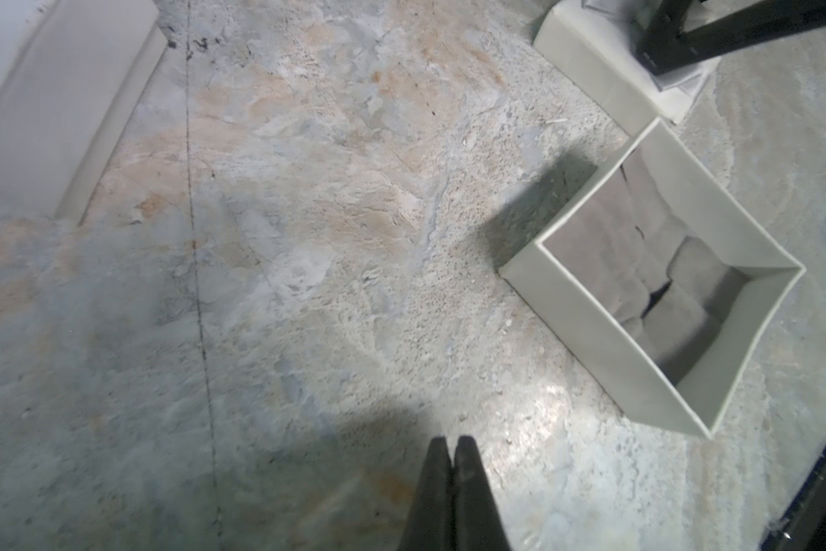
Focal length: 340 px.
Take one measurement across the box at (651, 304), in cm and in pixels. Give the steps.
True span ≈ 8.1 cm
Endpoints: (586, 368), (747, 212)
Span in the image = √((747 - 586)² + (368 - 212)²) = 224 px
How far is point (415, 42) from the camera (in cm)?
14.9
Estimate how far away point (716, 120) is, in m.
0.176
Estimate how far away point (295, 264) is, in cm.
11.6
